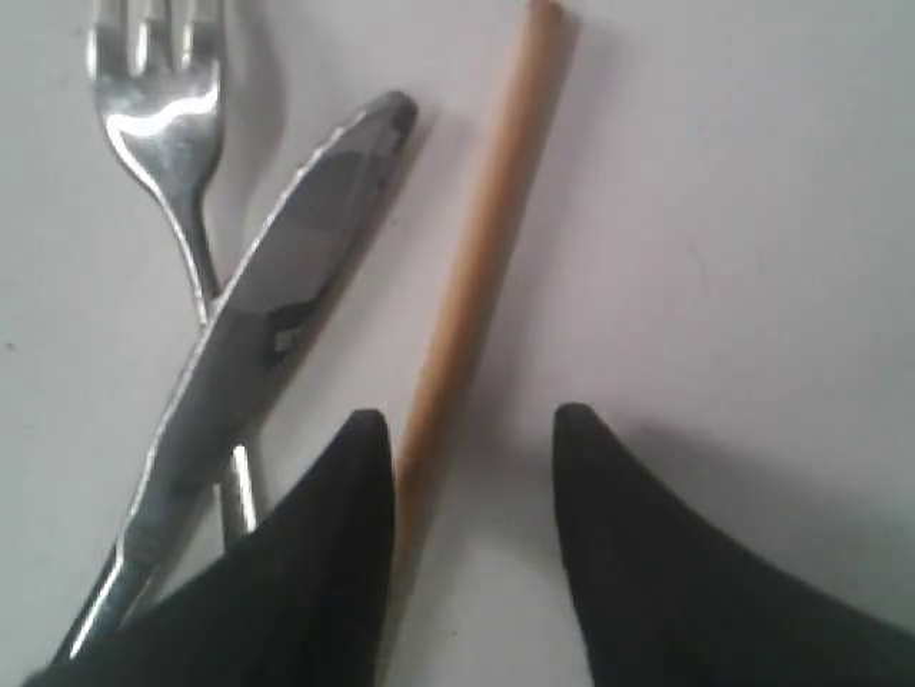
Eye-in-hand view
To carry something from the chopstick at [481, 242] over to the knife at [270, 307], which direction in the camera image does the arm travel, left or right?
(a) right (b) left
b
With the origin at the fork at [155, 123] and x increasing to the left in the image, is the chopstick at [481, 242]'s x coordinate positive or negative?
(a) negative (b) positive
a
If something struck the knife at [270, 307] on its right as seen in the photo, would the knife at [270, 307] move toward the middle or the edge of the frame?
(a) the edge (b) the middle
a
As seen from the camera, a string stretched from the fork at [155, 123] to the gripper would run in which direction, right or left?
(a) left (b) right
b
